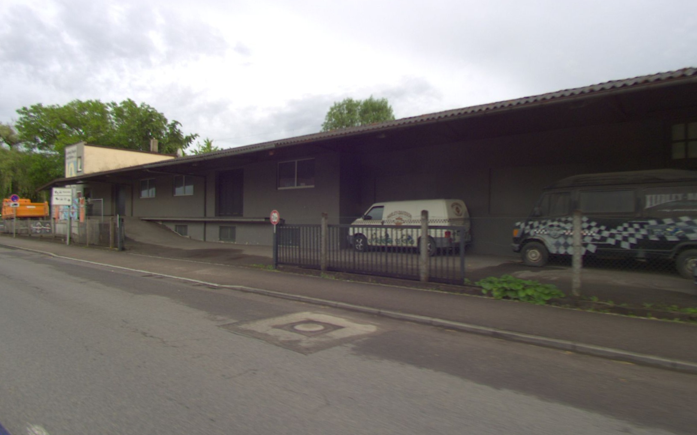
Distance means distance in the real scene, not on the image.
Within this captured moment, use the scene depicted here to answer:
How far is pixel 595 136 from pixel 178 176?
19.4 metres

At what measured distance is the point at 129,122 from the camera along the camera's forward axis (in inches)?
1872

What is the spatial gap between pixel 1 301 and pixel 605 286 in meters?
11.8

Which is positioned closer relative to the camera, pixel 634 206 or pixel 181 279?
pixel 634 206

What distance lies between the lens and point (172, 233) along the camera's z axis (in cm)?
2673

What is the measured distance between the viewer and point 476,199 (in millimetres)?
15529

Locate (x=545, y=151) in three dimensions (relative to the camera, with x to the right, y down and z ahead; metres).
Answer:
(6.32, -2.08, 14.07)

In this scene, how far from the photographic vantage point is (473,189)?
51.1 feet

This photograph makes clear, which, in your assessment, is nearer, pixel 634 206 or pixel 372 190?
pixel 634 206

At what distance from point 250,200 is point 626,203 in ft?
52.8

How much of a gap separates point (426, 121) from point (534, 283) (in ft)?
15.7

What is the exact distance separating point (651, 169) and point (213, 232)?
19929 mm

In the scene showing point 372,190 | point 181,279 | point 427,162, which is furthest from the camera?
point 372,190

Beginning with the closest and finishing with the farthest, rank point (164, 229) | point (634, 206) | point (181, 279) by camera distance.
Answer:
point (634, 206)
point (181, 279)
point (164, 229)

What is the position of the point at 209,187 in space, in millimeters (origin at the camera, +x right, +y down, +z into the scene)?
(-7990, -1670, 24129)

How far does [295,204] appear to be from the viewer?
1942 centimetres

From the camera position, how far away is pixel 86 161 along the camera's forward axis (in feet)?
124

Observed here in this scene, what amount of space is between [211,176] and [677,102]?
2054 cm

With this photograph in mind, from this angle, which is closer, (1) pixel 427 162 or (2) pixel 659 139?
(2) pixel 659 139

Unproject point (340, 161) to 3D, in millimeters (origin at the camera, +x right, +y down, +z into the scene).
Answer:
(-328, -2268, 17812)

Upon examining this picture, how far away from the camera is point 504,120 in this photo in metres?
14.9

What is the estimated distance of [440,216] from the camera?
14.3m

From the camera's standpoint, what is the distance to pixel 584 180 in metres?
11.1
